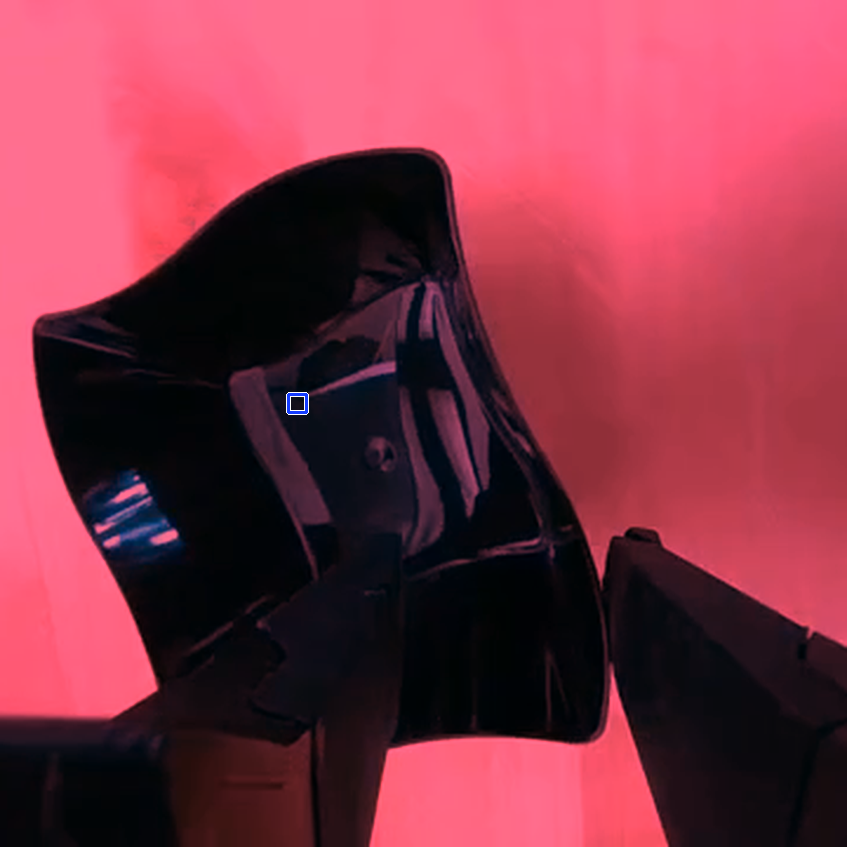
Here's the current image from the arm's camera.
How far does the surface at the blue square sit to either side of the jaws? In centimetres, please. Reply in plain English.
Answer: For the fingers to line up with the surface at the blue square, the hand should shift 2.7 cm to the left.
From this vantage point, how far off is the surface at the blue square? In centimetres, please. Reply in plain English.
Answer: The camera sees the surface at the blue square at a depth of 11.5 cm.
